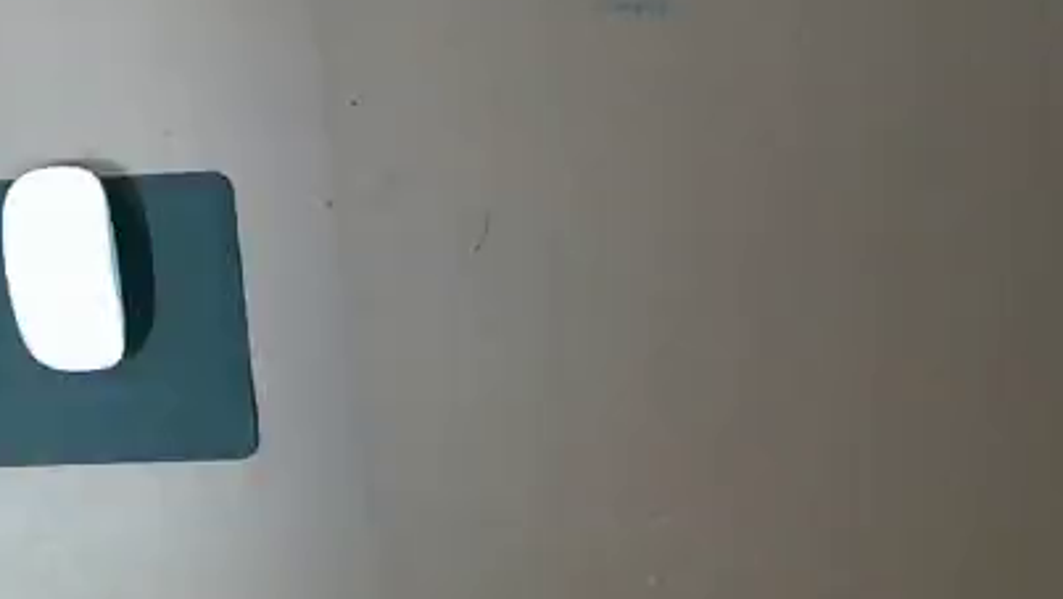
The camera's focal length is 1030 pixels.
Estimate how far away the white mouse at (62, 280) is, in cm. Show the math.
Real size ≈ 11.3 cm
Edge pixels: (49, 167), (74, 371)
Size in pixels = √((74 - 49)² + (371 - 167)²) = 206 px
Distance = focal length × real size / size in pixels = 1030 × 11.3 / 206 = 56.5 cm
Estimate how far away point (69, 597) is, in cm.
60.0
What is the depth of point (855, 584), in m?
0.586
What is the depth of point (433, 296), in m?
0.565
